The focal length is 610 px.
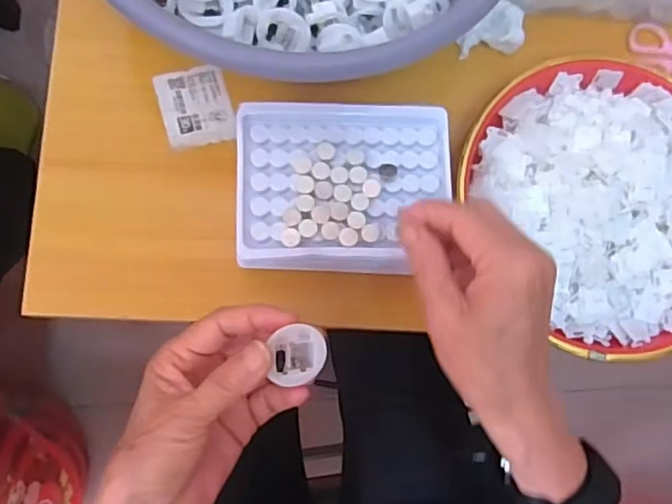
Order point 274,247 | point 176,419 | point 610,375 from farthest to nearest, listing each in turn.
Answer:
point 610,375 > point 274,247 > point 176,419

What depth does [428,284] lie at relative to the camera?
0.310m

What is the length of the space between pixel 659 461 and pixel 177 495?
908 mm

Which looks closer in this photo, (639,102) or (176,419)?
(176,419)

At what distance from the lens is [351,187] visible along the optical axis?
373 mm

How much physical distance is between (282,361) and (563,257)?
22.0 centimetres

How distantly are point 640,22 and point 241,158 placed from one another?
35.0cm

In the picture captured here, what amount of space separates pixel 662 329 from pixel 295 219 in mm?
275

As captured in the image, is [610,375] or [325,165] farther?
[610,375]

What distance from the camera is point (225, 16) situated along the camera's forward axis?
388mm

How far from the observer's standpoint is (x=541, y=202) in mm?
418

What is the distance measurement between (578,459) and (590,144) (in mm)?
223

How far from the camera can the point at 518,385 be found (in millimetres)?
288

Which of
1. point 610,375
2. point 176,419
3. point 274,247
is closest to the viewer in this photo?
point 176,419

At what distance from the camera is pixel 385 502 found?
491 millimetres

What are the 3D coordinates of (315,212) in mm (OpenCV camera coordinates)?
(-12, -22, 368)

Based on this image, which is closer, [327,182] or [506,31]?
[327,182]

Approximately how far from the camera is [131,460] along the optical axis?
282mm

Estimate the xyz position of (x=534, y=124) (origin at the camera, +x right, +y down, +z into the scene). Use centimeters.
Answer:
(14.0, -8.9, 43.1)

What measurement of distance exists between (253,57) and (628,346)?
0.315m

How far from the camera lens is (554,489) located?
0.297 meters

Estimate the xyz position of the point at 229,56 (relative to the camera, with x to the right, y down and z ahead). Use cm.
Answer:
(-6.2, -11.5, 37.6)

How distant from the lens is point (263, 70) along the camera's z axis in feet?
1.267
